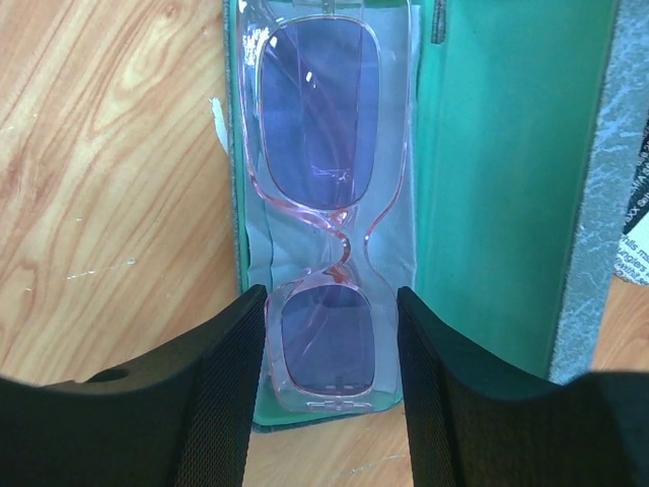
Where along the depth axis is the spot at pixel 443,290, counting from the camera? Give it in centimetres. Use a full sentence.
The spot at pixel 443,290 sits 14.8 cm from the camera.
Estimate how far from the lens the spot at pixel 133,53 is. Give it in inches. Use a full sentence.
The camera sees the spot at pixel 133,53 at a depth of 5.3 in.
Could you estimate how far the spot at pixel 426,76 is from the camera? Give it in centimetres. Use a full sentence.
The spot at pixel 426,76 lies at roughly 14.1 cm from the camera.
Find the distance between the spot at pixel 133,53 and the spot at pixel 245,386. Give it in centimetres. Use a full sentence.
In the real scene, the spot at pixel 133,53 and the spot at pixel 245,386 are separated by 10.4 cm, point to point.
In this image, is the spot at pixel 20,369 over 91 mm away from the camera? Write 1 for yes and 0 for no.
1
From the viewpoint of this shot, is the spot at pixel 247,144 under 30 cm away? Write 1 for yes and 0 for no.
1
